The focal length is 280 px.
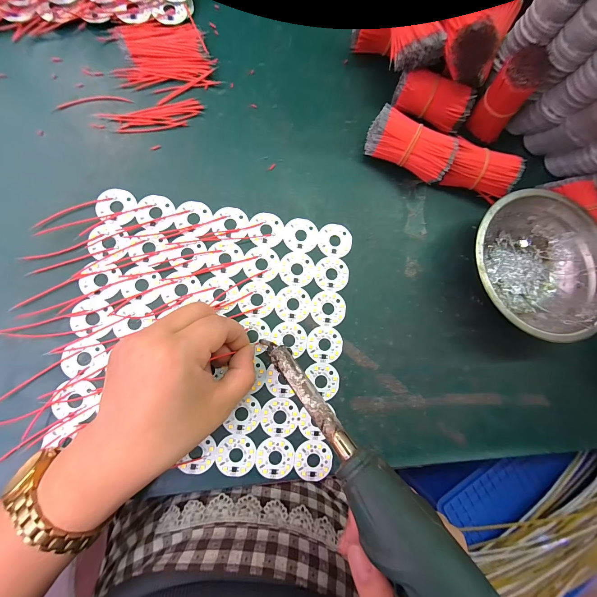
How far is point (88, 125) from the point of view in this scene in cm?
23.5

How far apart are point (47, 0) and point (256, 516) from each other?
18.86 inches

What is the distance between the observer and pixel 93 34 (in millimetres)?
247

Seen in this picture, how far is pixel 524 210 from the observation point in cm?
25.8

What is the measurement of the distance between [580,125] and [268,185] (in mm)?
278

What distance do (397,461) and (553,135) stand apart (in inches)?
13.15

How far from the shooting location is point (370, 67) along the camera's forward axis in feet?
0.92

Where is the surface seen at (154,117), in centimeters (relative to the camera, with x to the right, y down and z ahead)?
(-12.5, -15.7, 24.6)

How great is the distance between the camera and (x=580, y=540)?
70.1cm

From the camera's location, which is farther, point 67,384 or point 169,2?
point 169,2

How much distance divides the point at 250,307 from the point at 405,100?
0.786 feet

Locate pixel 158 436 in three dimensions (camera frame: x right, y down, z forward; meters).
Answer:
(-0.079, 0.078, 0.159)

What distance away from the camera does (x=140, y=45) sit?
24.5 cm

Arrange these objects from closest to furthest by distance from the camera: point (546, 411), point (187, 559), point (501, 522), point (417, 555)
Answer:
point (417, 555) → point (187, 559) → point (546, 411) → point (501, 522)

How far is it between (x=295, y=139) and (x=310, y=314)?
16.4cm

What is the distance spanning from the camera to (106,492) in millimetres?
159

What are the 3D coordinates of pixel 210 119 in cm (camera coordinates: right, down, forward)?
(-7.9, -16.1, 25.3)

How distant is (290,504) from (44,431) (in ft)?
0.71

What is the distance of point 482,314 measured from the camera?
10.37 inches

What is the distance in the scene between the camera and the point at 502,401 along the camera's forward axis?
25.7 centimetres

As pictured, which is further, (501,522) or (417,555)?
(501,522)

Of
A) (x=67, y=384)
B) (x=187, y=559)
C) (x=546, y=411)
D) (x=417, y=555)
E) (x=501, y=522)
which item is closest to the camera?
(x=417, y=555)
